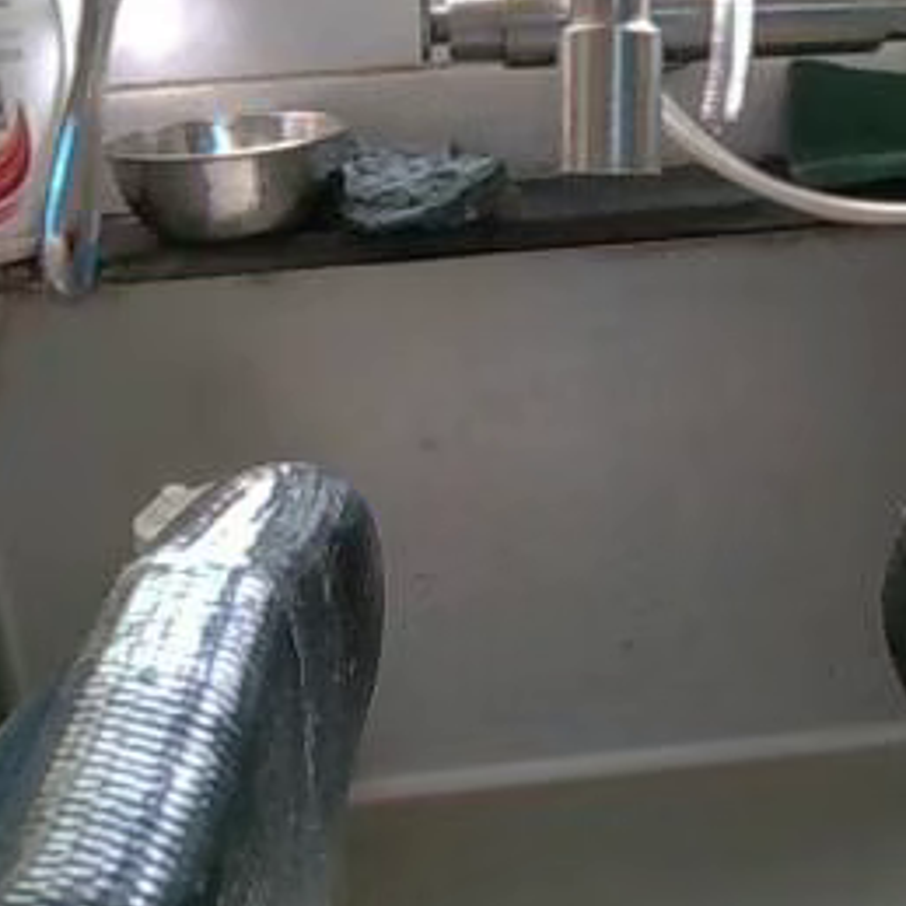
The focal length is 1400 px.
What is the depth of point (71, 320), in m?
0.48
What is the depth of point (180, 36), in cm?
49.9
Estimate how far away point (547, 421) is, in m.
0.52
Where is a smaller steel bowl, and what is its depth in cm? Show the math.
Location: (243, 173)
Endpoints: (125, 190), (333, 164)
Span in pixels = √((333 - 125)² + (190 - 164)²) = 210 px
Real span ≈ 7.1 cm
Depth = focal length × real span / span in pixels = 1400 × 7.1 / 210 = 47.3 cm
